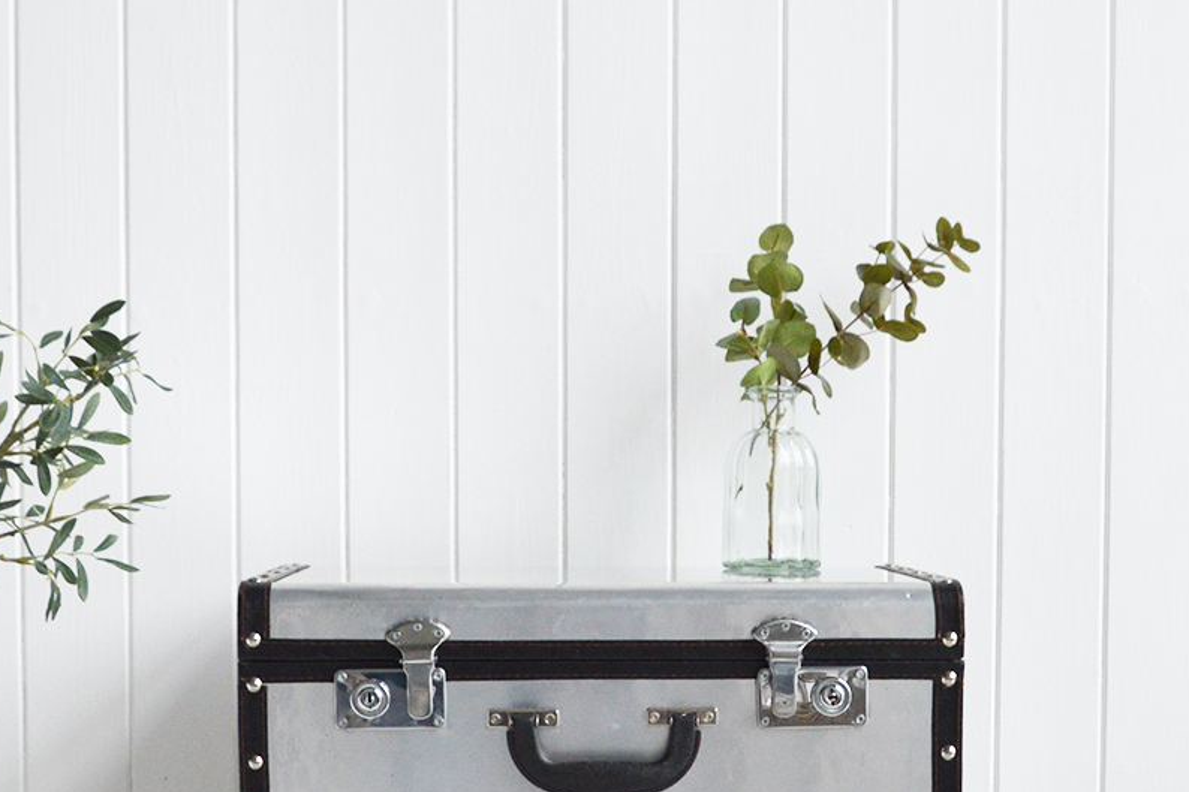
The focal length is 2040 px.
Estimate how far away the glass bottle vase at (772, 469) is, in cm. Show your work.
Edges: (772, 385), (772, 580)
Physical size ≈ 17.6 cm
Size in pixels = 580 - 385 = 195 px
Distance from the camera = focal length · physical size / size in pixels = 2040 · 17.6 / 195 = 184.1 cm
